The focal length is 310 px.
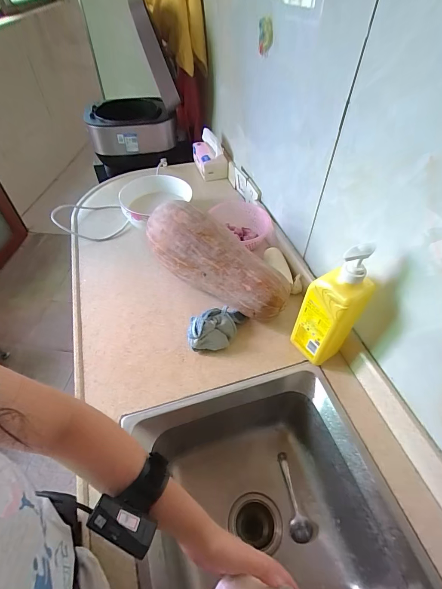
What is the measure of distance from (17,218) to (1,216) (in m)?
0.084

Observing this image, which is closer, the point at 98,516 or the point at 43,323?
the point at 98,516

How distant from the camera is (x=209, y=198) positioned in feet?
3.291

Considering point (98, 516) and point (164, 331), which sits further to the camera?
point (164, 331)

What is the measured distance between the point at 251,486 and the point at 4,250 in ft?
7.008

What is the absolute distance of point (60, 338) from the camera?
173.9 cm

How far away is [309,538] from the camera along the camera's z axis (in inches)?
24.22

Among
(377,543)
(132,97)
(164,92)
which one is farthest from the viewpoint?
(132,97)

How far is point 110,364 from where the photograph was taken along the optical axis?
24.87 inches

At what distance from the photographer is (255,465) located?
27.21 inches

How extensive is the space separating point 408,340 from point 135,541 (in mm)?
488

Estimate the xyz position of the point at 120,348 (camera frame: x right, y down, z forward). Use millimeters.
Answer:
(-212, 113, 655)

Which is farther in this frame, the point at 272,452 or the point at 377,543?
the point at 272,452

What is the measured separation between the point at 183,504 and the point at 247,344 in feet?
1.148

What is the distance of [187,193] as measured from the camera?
88.2 cm

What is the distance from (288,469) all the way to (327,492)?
0.287 feet

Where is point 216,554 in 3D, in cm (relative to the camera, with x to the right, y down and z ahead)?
(-0.5, 29.6, 35.5)

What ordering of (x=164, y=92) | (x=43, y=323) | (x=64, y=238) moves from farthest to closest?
(x=64, y=238) → (x=43, y=323) → (x=164, y=92)

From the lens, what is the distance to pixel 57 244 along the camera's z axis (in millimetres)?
1889

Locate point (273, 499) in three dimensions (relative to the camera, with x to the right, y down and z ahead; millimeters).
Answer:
(110, 431, 655)

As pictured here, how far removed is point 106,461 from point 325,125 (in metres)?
1.073

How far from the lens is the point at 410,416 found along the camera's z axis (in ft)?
1.686

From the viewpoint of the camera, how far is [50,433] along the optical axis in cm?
33.8
